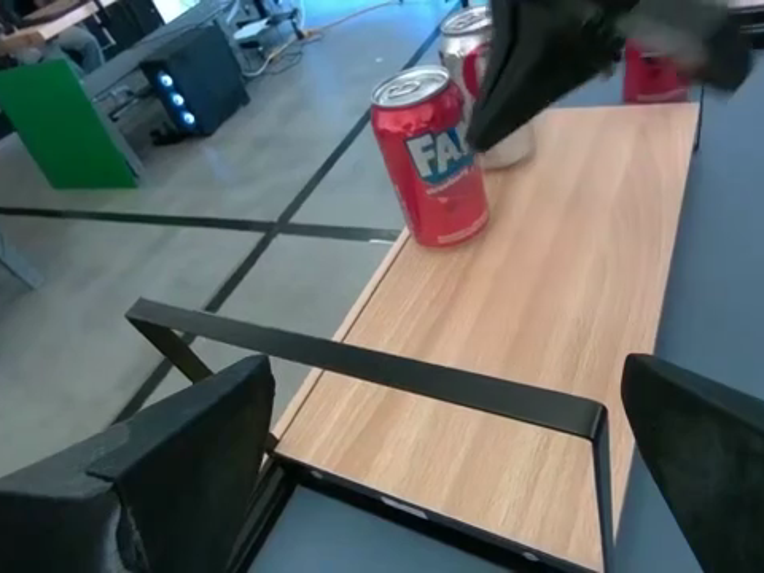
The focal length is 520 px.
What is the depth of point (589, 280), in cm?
35.3
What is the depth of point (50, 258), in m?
2.868
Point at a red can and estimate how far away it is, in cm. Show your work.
Location: (430, 156)
Opposite edges: (405, 73), (453, 244)
Apparent span = sqrt((453 - 405)**2 + (244 - 73)**2) = 178 px
True span ~ 13.4 cm
Distance = focal length * true span / apparent span = 520 * 13.4 / 178 = 39.1 cm
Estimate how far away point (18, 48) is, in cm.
285.6
